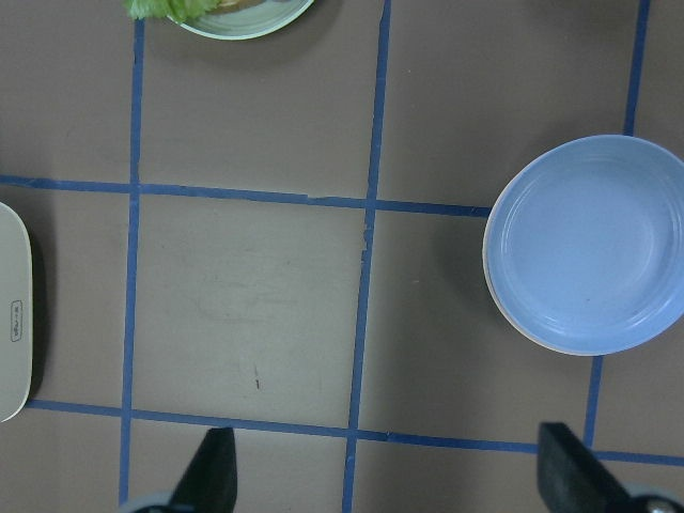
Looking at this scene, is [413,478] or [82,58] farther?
[413,478]

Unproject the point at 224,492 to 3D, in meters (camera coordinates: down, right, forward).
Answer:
(0.059, -0.031, 0.124)

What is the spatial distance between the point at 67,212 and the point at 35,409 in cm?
22.9

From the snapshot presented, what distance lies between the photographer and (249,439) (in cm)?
54.7

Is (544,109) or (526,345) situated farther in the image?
(526,345)

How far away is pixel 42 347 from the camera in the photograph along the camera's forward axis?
545 millimetres

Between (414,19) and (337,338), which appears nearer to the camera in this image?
(414,19)

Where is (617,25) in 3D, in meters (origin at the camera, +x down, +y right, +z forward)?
(-0.215, 0.249, 0.466)

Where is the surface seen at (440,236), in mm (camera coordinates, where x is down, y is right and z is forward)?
(-19, 91, 506)

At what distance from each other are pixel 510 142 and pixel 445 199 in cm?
8.3

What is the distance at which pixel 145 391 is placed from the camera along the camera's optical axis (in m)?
0.55

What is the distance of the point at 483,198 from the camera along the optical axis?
0.50 m

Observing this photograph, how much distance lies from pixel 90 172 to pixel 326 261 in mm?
259

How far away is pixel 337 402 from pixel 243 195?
240 millimetres

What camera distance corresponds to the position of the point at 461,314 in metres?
0.52

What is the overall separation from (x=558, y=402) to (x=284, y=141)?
39.2 cm

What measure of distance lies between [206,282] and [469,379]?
294 mm

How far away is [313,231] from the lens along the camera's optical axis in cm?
51.1

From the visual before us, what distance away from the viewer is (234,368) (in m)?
0.54

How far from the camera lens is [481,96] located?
48.3 centimetres

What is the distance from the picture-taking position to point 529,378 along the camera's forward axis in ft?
1.72
